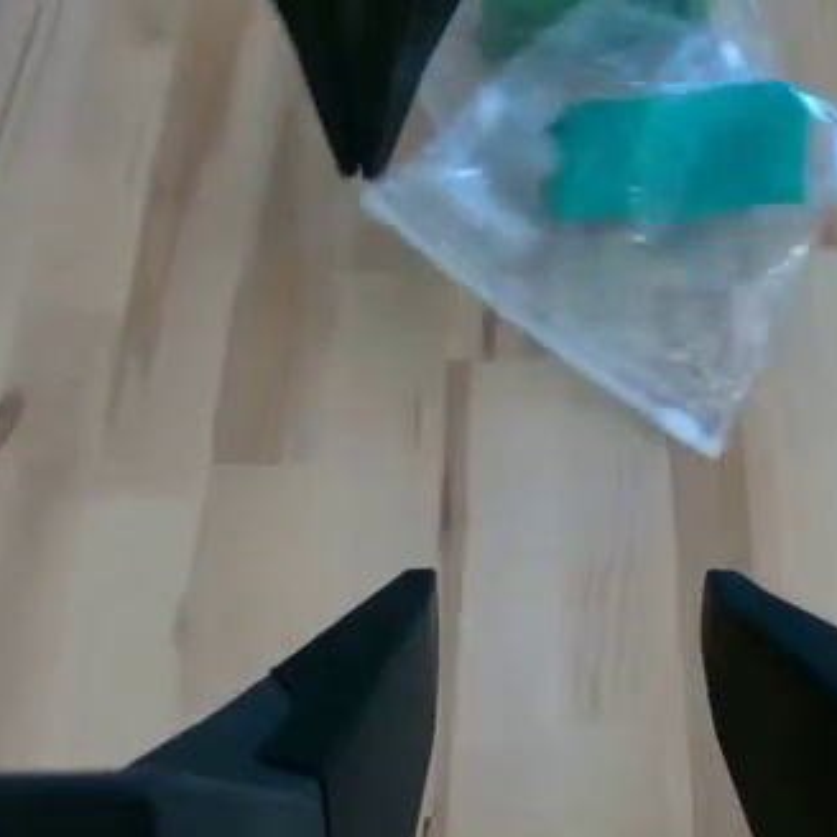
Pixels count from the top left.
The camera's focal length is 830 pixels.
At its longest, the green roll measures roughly 10.9 centimetres.
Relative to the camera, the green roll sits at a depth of 36.1 centimetres.
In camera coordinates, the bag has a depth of 35.7 centimetres.
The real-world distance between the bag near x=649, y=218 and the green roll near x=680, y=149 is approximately 3.5 centimetres.
